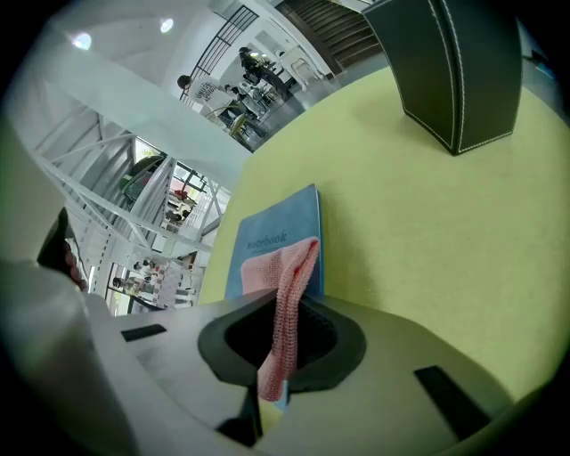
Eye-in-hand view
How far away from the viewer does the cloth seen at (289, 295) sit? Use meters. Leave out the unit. 0.090
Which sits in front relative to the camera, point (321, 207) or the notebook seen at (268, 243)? point (321, 207)
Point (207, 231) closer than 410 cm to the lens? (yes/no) Yes
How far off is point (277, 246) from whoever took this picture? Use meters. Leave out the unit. 0.137
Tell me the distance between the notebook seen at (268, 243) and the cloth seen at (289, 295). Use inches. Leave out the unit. 2.8
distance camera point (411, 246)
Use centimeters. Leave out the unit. 6.6
